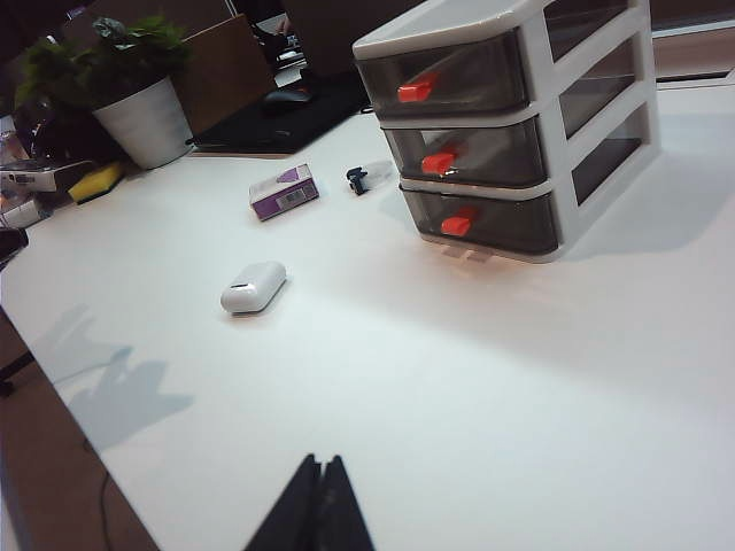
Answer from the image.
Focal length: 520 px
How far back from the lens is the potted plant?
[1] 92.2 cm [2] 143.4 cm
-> 1
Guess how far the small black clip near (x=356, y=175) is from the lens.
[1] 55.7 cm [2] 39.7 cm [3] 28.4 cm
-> 1
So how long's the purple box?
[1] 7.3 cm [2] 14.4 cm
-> 1
